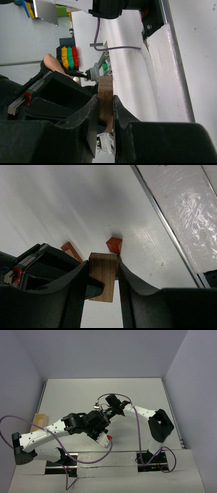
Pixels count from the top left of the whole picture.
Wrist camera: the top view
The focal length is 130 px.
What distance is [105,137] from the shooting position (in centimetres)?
93.0

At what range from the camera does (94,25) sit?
233.9 cm

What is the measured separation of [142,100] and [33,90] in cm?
40.1

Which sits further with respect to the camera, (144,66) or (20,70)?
(20,70)

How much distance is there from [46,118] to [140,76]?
396mm

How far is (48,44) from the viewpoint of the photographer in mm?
2413

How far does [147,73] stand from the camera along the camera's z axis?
1.395 ft

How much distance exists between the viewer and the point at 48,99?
178mm

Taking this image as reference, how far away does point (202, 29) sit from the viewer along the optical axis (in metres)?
0.223

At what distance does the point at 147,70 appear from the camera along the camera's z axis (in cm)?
42.5

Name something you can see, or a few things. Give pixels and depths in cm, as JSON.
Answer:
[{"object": "tan block", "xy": [105, 86], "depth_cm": 13.2}]

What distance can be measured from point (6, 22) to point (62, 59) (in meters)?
1.327

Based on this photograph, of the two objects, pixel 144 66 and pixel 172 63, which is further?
pixel 144 66

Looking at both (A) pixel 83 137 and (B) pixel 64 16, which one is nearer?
(A) pixel 83 137

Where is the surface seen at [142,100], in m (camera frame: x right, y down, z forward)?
(0.113, 0.072, 0.482)

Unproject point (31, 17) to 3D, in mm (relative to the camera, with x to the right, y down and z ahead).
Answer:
(-1409, -1121, 2327)

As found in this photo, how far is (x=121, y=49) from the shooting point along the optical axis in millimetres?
614

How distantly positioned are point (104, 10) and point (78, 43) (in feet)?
6.821
